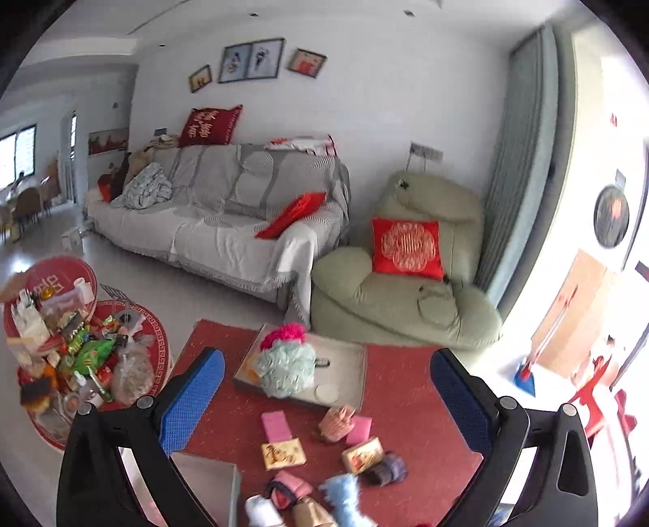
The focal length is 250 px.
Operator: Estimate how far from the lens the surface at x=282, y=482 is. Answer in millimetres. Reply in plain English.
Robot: Relative to the camera, the surface at x=282, y=482 sits at a depth of 317 mm.
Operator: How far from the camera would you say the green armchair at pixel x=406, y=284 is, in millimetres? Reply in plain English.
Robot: The estimated depth of the green armchair at pixel x=406, y=284 from the camera is 1261 mm.
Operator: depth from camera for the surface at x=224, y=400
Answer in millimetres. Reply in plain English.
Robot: The surface at x=224, y=400 is at a depth of 470 mm.
